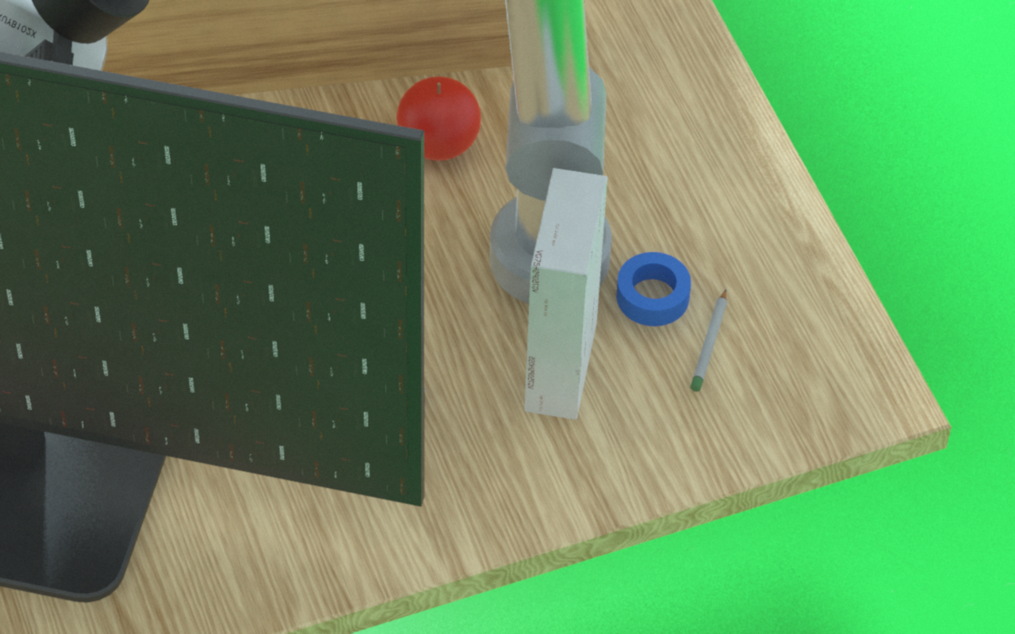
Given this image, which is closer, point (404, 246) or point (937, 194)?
point (404, 246)

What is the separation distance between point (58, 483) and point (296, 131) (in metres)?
0.463

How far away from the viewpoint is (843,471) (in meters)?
2.159

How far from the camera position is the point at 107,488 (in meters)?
2.107

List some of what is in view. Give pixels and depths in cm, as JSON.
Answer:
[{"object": "pen", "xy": [709, 342], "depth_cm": 219.4}]

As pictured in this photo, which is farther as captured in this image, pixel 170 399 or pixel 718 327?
pixel 718 327

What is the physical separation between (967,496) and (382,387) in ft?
3.935

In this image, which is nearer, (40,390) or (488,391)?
(40,390)

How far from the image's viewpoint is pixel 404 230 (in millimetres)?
1795

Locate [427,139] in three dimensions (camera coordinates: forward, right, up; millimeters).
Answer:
(2261, -58, 130)

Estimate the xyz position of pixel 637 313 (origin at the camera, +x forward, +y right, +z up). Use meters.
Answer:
(2.204, 0.092, 0.003)

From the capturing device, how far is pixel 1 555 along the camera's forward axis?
2.073 metres

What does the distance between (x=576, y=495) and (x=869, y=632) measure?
2.796 feet

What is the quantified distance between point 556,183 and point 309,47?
12.37 inches

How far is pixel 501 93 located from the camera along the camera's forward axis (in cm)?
234.0

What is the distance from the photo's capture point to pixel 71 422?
203.9cm

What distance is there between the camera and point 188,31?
89.36 inches

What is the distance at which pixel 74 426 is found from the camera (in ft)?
6.700
